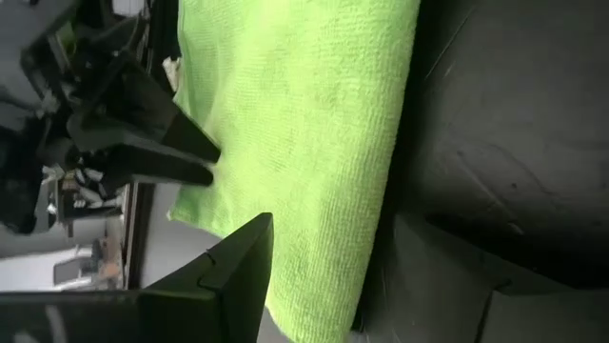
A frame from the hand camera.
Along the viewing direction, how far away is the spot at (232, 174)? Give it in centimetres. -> 18.6
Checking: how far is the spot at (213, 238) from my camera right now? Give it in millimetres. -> 224
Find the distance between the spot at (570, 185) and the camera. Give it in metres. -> 0.067
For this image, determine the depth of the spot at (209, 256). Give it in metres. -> 0.072
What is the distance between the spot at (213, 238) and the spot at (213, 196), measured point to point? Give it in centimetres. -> 3.4
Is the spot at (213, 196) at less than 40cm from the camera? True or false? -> true
